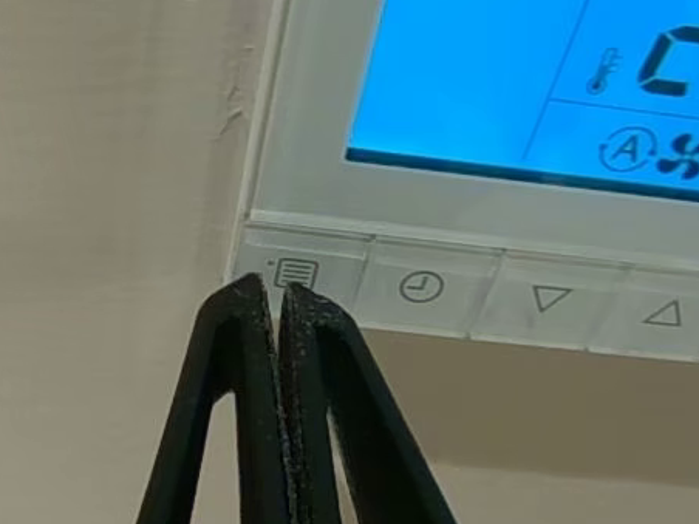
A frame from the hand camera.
How far is it from the buttons located at (548,302) over to pixel (279,17)?
(A) 51 mm
(B) 28 mm
(C) 92 mm
(D) 167 mm
A
I'd like the distance from the camera to pixel (565,391).
(A) 166 mm
(B) 82 mm
A
Between pixel (532,129) and pixel (56,469), what's the distance?
(A) 62 mm
(B) 101 mm
(C) 165 mm
(D) 267 mm
B
Relative to pixel (279,17), how far back does the buttons located at (548,302) sit?
25 mm
Tell me how far into the scene pixel (532,129) sits, measured from the camera.
(A) 116 mm
(B) 60 mm
A
What's the spatial distance between pixel (565,391) and pixel (671,192)?
(A) 31 mm
(B) 52 mm
(C) 86 mm
(D) 19 mm
B
Is pixel (56,469) or pixel (274,54) the nearer one?
(A) pixel (56,469)
(B) pixel (274,54)
B
